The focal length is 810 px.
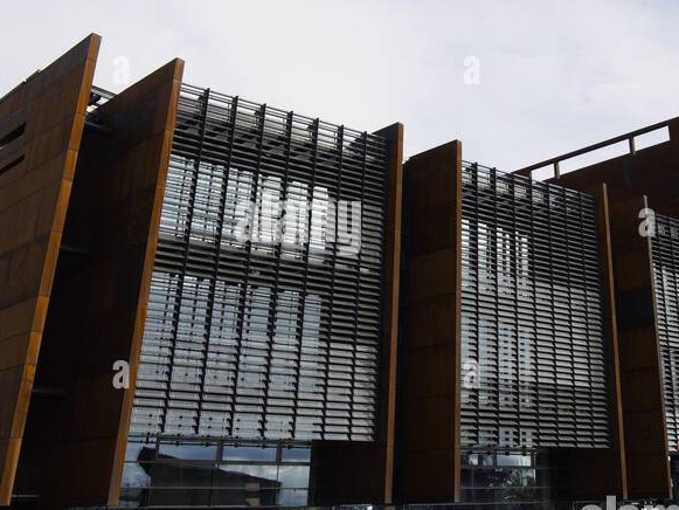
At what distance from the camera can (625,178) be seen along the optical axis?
164 feet

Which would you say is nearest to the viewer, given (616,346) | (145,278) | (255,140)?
(145,278)

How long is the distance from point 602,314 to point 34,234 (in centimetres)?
2446

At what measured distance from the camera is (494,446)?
31687mm

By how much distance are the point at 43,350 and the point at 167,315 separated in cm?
513

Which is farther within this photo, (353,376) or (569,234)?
(569,234)

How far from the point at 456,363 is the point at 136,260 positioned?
41.5ft

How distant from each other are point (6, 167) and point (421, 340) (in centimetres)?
1639

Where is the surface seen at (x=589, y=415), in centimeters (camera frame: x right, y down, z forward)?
(1045, 677, 3448)

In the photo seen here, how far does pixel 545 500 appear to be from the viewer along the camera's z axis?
34371mm

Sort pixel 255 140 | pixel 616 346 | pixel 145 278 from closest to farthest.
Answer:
pixel 145 278
pixel 255 140
pixel 616 346

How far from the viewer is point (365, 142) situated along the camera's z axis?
30333 mm

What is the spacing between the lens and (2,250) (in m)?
25.4

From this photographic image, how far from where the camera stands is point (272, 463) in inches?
1094

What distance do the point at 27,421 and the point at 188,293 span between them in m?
7.17

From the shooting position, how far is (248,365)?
25.7 m

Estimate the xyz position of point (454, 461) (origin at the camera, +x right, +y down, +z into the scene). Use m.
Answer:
(4.05, 7.38, 29.00)

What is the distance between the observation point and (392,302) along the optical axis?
94.9 ft

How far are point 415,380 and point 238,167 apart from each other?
35.2 ft

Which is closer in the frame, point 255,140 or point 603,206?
point 255,140

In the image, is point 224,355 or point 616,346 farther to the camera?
point 616,346

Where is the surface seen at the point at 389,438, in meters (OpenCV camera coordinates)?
(1.70, 6.33, 27.97)

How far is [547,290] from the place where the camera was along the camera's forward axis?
34.8 m
